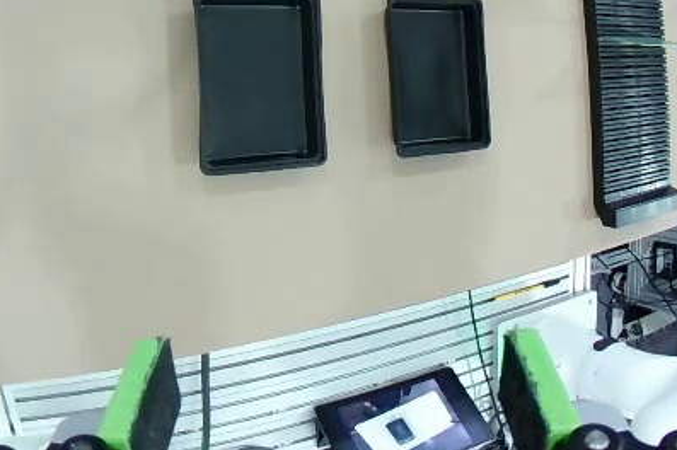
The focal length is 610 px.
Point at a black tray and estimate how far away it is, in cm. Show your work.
Location: (260, 34)
Endpoints: (200, 82), (321, 77)
Size in the image = sqrt((321 - 200)**2 + (82 - 77)**2) = 121 px
Real size ~ 12.9 cm
Depth = focal length * real size / size in the image = 610 * 12.9 / 121 = 65.0 cm
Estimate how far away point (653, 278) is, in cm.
209.0
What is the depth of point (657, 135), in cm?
91.8
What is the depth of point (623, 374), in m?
0.842
